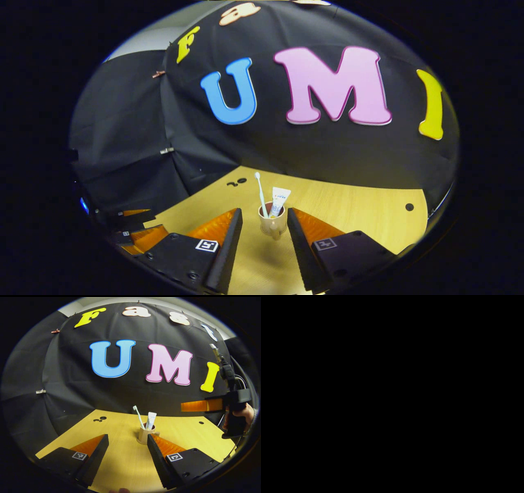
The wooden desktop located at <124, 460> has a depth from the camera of 26.8 centimetres.
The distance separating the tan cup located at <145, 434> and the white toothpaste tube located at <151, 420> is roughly 9.5 centimetres.
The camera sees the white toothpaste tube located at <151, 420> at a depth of 35.7 centimetres.
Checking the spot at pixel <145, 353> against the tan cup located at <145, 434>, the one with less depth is the tan cup located at <145, 434>.
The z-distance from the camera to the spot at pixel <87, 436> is 39.6 centimetres.
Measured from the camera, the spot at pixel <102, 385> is 61.9 centimetres away.
